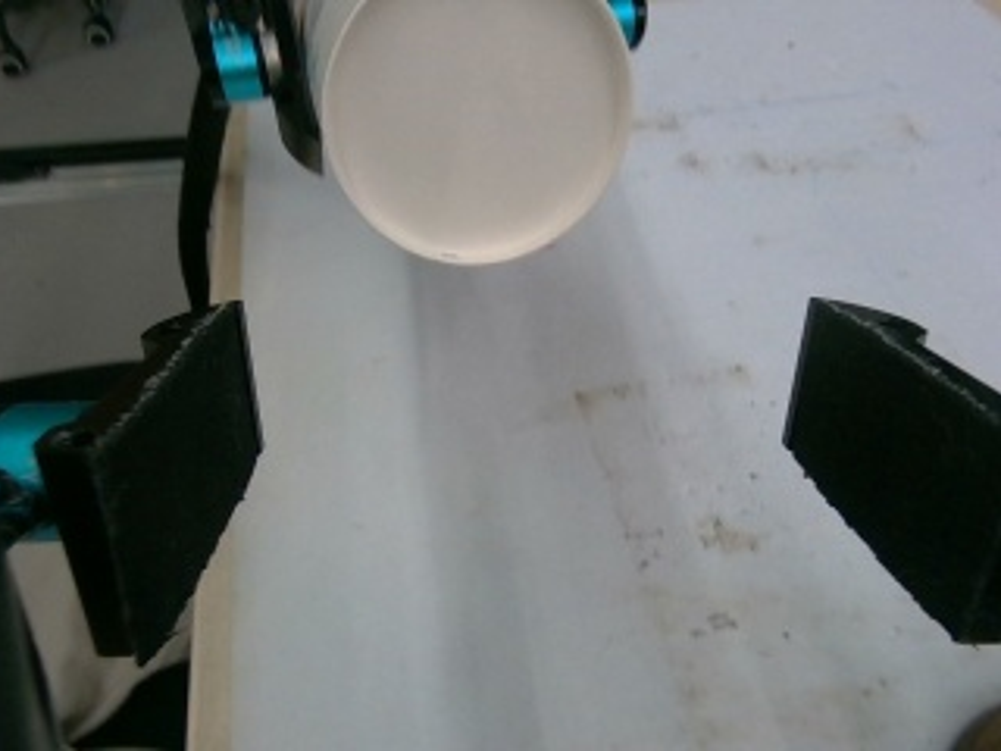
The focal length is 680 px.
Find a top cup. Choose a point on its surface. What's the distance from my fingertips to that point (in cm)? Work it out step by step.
Where the fingertips would meet: pixel (523, 414), depth ≈ 11.2 cm
Top cup: pixel (470, 89), depth ≈ 11.4 cm
Ahead = object depth - fingertip depth = 11.4 - 11.2 = 0.2 cm
Right of the fingertips ≈ -0.9 cm
Down from the fingertips ≈ -5.5 cm
Total distance = sqrt(ahead^2 + right^2 + down^2) = sqrt(0.2^2 + (-0.9)^2 + (-5.5)^2) = 5.6 cm
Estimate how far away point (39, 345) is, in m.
1.13
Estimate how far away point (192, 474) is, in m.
0.08
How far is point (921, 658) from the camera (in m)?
0.22
